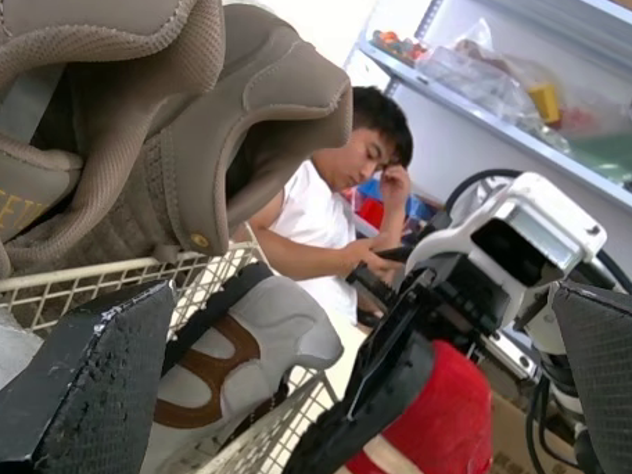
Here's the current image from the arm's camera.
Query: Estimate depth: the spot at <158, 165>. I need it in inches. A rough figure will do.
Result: Roughly 9 inches.
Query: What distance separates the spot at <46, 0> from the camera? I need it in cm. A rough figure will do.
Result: I'd estimate 12 centimetres.
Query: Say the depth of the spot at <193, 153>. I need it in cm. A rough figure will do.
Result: Maybe 22 centimetres.
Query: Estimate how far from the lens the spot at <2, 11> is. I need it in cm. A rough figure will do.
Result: Looks like 11 centimetres.
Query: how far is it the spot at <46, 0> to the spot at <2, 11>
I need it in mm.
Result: It comes to 9 millimetres.
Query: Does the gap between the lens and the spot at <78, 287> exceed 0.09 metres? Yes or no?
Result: yes
